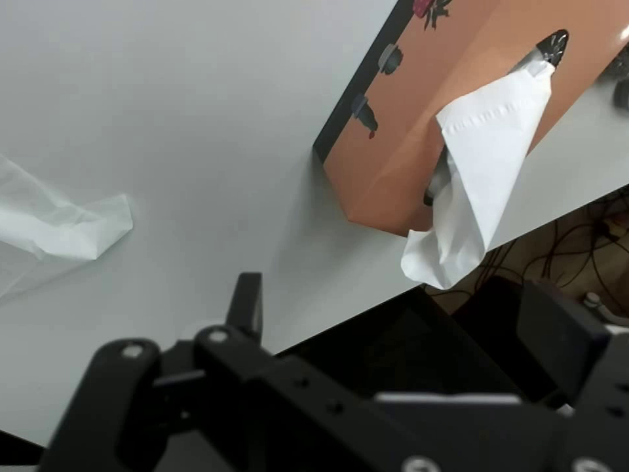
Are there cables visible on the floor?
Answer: Yes, dark cables.
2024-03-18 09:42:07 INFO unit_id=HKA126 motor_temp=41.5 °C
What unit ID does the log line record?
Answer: HKA126
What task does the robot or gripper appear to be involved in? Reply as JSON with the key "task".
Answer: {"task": "pulling tissues out of a tissue box"}
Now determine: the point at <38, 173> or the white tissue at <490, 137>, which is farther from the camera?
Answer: The point at <38, 173>
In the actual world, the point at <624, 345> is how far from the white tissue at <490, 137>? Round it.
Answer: 0.23 meters
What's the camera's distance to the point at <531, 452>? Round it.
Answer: 0.08 meters
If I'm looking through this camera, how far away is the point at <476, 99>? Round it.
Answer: 0.33 meters
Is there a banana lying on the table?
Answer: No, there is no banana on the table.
